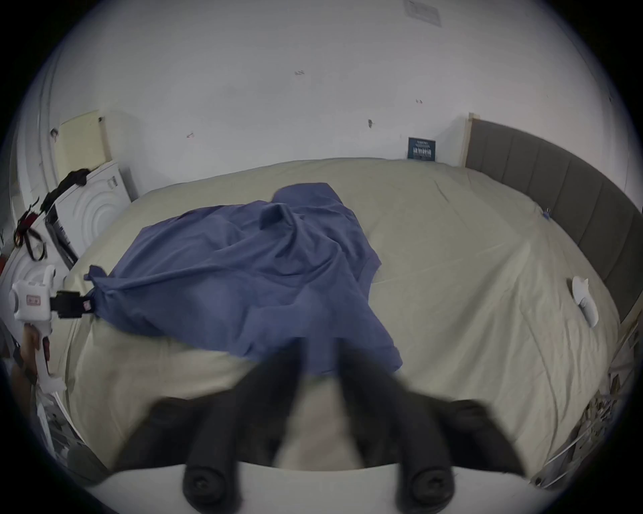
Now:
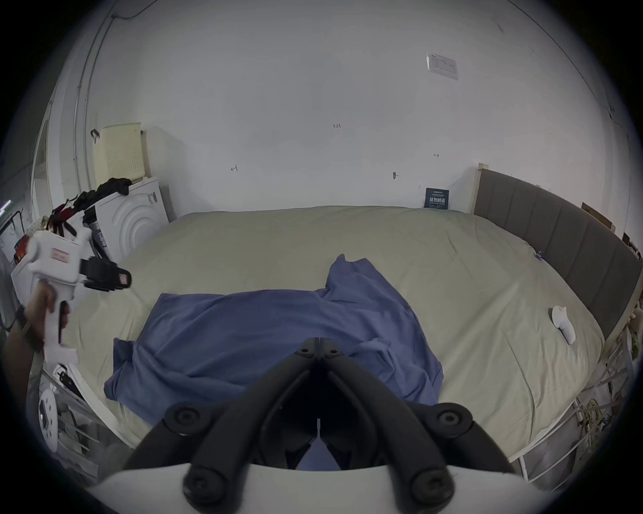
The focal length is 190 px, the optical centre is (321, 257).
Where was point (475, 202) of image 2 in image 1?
[466, 154]
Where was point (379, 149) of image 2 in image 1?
[349, 95]
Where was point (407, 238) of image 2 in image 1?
[382, 186]
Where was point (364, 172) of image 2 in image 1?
[334, 121]
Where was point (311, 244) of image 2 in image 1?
[257, 200]
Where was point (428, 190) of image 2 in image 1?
[411, 140]
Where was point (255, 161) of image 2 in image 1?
[211, 123]
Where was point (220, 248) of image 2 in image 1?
[163, 220]
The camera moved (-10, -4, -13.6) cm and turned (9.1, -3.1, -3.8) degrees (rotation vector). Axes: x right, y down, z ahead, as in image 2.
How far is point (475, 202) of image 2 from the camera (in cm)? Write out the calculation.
Match in image 1: (466, 154)
Lens distortion: too large to triangulate
Depth ≈ 94.4 cm
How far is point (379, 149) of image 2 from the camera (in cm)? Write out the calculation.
Match in image 1: (349, 95)
Lens distortion: too large to triangulate
Depth ≈ 93.6 cm
